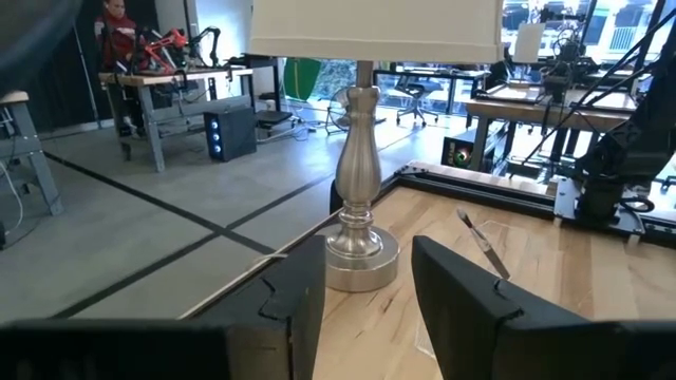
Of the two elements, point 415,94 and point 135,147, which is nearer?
point 135,147

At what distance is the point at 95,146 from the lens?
3.97 metres

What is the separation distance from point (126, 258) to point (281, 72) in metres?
3.99

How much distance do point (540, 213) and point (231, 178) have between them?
2825 mm

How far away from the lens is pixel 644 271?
47.8 centimetres

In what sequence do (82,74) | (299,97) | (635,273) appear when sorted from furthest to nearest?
(299,97) > (82,74) > (635,273)

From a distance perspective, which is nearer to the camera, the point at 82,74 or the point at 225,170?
the point at 225,170

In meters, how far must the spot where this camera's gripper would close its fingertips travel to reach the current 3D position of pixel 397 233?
0.47

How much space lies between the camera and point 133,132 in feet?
11.41

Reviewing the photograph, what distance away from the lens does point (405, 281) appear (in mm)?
459

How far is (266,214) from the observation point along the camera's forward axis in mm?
2479

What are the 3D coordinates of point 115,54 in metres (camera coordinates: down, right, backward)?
(-1.297, -2.093, -3.151)

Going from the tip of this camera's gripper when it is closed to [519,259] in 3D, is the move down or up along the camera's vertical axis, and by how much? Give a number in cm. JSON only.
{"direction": "down", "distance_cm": 7.9}

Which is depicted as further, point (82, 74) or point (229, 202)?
point (82, 74)

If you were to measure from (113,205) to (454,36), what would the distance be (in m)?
2.97

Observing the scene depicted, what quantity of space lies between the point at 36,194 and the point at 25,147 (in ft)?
2.10

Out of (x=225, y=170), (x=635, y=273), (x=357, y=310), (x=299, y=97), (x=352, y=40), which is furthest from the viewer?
(x=299, y=97)

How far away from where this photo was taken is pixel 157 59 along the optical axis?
3.10 meters

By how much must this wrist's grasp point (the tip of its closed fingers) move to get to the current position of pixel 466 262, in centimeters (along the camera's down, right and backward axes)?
(-0.2, 2.1, 2.4)

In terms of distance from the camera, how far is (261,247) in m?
2.08

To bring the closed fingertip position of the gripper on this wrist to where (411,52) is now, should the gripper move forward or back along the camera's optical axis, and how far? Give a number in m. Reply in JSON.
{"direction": "forward", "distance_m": 0.162}

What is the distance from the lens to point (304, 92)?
5417 millimetres

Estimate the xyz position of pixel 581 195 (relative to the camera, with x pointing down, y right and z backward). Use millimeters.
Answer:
(4, 431, -605)

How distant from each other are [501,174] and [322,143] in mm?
2248

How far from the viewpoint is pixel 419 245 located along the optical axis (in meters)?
0.10

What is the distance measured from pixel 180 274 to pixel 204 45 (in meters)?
2.88

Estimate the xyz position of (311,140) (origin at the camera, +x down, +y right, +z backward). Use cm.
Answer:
(-65.0, -36.1, -423.5)
